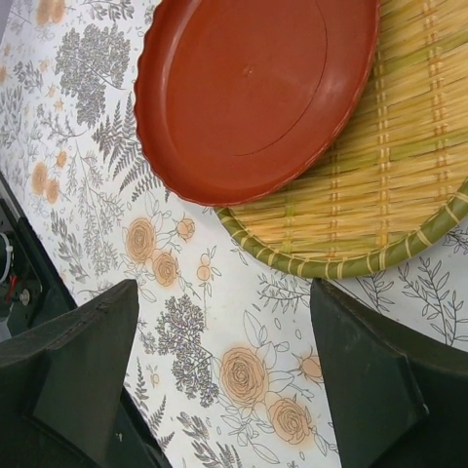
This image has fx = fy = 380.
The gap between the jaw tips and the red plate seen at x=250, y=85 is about 14.1 cm.
